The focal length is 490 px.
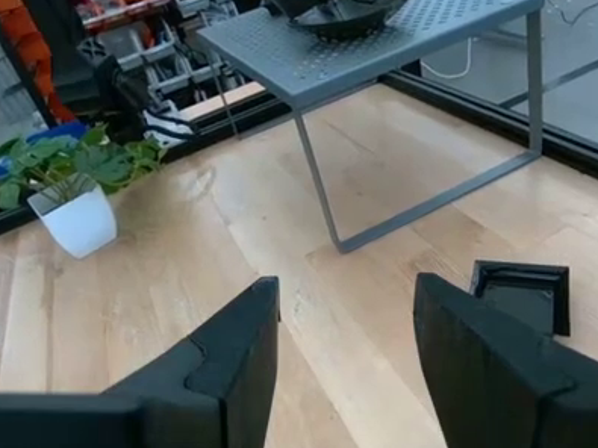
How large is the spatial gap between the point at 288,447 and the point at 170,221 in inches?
12.51

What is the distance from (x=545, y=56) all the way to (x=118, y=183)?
9.047 ft

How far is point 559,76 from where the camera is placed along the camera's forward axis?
241.3 cm

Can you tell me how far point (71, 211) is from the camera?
0.50 meters

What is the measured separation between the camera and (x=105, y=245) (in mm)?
545

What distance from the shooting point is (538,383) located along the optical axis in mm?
61

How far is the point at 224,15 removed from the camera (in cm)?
208.3

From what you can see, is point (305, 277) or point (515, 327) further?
point (305, 277)

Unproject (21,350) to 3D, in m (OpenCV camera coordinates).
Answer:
(-0.249, 0.113, 0.438)

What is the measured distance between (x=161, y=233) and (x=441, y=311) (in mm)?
482

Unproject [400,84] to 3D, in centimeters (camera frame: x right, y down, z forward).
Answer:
(14.2, -19.6, 68.1)

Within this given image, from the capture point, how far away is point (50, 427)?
35 mm

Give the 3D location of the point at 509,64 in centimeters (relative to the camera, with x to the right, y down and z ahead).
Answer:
(115.6, -87.8, 266.3)

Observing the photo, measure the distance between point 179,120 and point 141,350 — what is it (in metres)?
0.39

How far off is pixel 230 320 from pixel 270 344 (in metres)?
0.01

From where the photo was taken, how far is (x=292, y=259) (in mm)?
448

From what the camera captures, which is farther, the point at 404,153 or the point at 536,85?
the point at 404,153

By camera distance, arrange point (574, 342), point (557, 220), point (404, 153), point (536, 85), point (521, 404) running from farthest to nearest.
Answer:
point (404, 153)
point (536, 85)
point (557, 220)
point (574, 342)
point (521, 404)

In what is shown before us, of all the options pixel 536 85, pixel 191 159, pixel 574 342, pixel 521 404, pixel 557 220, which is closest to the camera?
pixel 521 404

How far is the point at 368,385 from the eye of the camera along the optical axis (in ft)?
1.06

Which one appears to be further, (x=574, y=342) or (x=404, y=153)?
(x=404, y=153)

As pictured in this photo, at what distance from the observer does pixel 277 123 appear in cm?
70.0

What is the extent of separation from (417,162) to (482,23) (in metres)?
0.17
